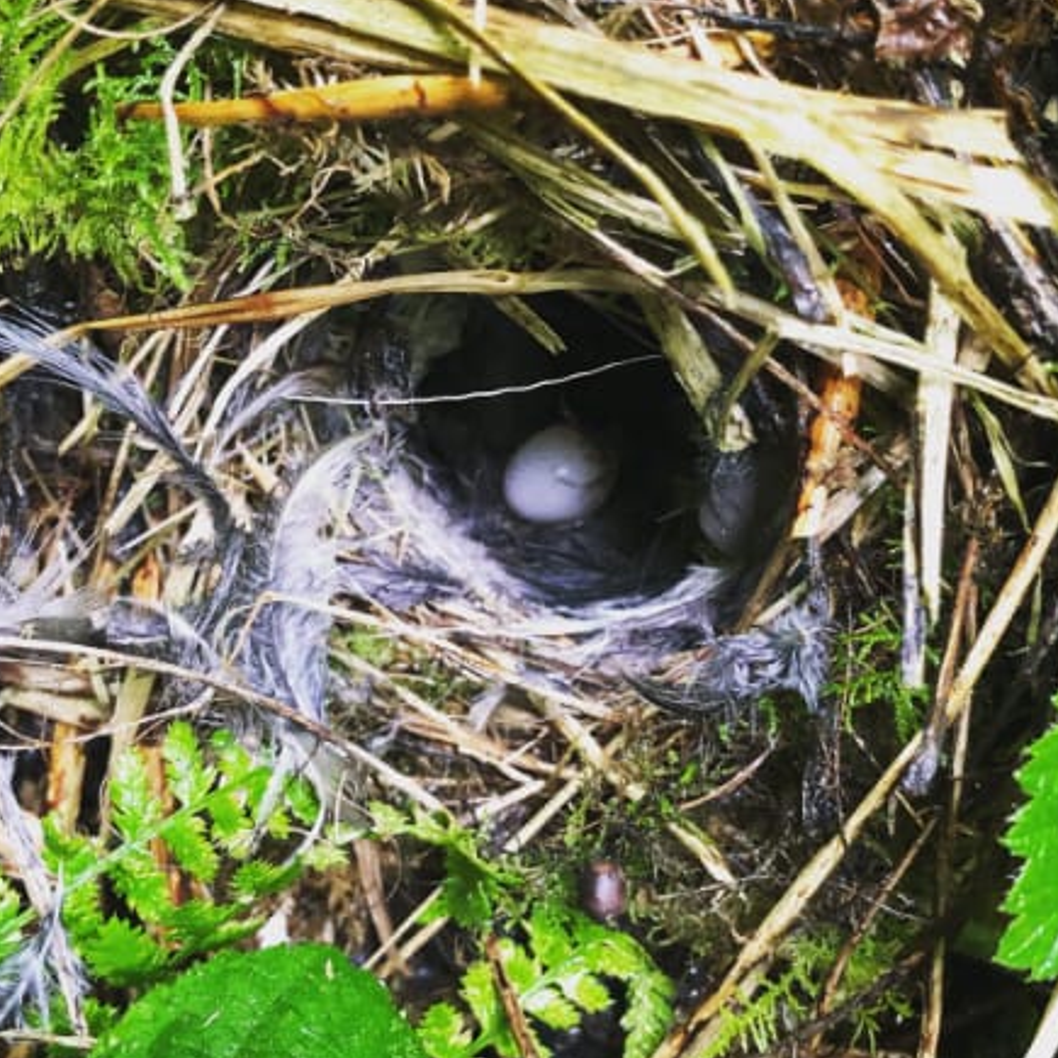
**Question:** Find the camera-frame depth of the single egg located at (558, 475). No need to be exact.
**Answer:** 316 mm

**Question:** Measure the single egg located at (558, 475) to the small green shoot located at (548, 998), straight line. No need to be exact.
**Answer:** 89 mm

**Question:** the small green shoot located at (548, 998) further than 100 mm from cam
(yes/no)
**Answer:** Yes

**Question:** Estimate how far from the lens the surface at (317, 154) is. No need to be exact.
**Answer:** 233 mm

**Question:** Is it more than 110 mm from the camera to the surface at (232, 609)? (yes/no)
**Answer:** Yes

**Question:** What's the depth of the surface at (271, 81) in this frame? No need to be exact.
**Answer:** 230 mm

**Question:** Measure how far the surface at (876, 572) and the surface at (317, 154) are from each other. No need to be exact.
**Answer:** 79 mm

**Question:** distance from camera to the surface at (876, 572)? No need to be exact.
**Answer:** 242 mm

